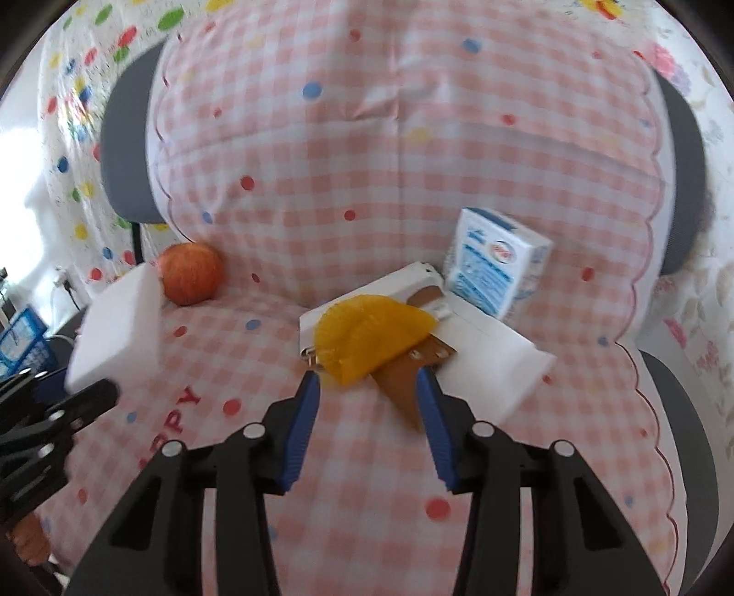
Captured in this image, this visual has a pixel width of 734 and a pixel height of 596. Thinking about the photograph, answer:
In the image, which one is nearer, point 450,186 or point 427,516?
point 427,516

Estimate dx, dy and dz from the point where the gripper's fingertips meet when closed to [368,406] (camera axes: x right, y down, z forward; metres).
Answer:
(0.000, 0.028, 0.052)

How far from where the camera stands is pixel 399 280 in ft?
0.79

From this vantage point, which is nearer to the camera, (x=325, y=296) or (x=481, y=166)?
(x=481, y=166)

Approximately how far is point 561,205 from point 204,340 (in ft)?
1.13

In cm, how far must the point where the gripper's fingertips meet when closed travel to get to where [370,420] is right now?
5.5

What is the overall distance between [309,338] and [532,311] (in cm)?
21.6

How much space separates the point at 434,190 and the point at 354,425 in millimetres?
184

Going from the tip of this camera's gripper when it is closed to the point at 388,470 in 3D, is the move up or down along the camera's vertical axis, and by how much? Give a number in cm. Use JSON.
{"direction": "down", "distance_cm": 5.7}

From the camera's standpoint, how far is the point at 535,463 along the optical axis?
64mm

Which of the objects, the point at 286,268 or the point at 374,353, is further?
the point at 286,268

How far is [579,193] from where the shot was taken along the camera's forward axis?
0.18 meters

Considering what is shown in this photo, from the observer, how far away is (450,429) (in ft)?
0.27

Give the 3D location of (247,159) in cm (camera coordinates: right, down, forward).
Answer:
(-10.3, -12.9, 20.4)

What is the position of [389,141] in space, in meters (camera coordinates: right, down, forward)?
(0.017, -0.127, 0.187)

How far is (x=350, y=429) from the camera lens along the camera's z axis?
16.9cm

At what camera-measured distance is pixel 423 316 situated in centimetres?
20.2

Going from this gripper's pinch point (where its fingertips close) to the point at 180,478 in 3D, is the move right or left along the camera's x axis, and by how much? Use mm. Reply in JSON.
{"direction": "left", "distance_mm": 49}

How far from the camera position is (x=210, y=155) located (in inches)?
8.23

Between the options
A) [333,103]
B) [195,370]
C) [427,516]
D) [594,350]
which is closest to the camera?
[427,516]

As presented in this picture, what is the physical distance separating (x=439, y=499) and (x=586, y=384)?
178 millimetres

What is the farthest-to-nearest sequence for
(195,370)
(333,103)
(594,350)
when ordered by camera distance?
(594,350) → (195,370) → (333,103)

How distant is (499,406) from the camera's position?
0.14m

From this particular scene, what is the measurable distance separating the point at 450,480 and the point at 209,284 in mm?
300

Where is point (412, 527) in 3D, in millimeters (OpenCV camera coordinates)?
(25, 117, 118)

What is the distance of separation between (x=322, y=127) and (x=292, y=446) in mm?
207

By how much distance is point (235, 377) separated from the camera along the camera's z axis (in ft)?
0.64
